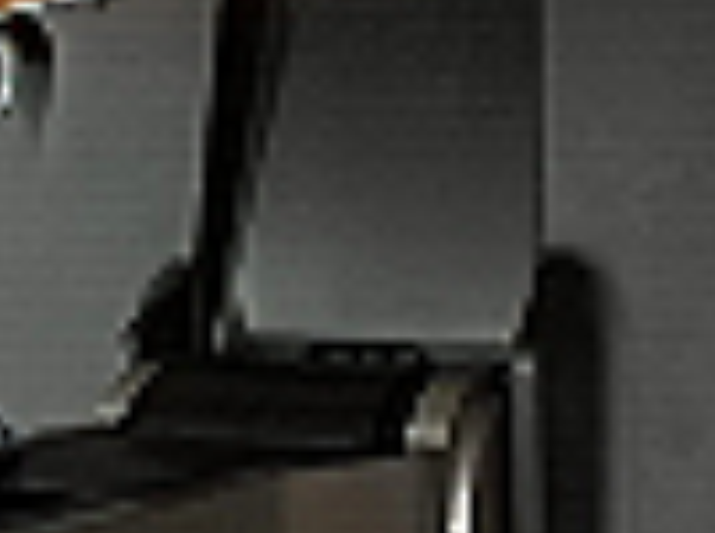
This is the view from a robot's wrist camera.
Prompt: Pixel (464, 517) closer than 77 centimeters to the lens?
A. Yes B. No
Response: A

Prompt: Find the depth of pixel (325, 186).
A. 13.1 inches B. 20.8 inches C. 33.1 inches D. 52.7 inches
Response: B

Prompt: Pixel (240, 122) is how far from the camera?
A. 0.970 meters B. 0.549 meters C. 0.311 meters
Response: B

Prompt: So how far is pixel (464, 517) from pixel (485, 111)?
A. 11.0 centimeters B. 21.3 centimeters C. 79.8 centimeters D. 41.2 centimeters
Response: B

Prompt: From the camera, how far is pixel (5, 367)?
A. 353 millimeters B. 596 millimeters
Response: B

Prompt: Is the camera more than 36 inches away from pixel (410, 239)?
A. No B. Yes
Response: A

